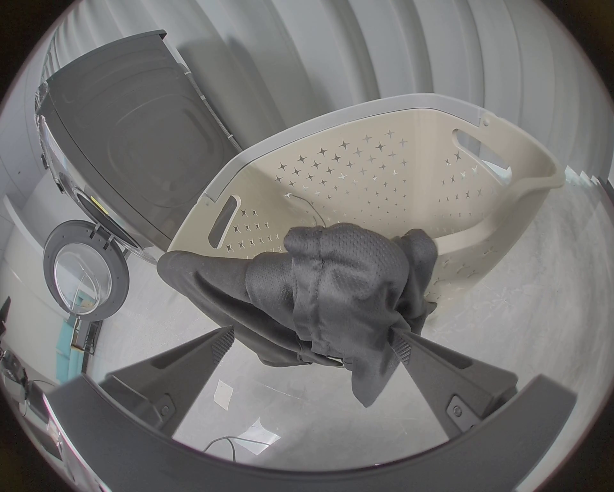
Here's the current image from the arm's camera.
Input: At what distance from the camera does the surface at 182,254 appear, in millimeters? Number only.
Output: 126
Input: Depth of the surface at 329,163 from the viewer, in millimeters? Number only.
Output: 290
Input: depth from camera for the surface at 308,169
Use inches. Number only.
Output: 11.9
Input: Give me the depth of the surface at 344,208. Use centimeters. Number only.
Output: 37.1
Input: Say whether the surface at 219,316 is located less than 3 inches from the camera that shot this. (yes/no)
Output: No
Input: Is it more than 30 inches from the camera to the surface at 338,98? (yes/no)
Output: No
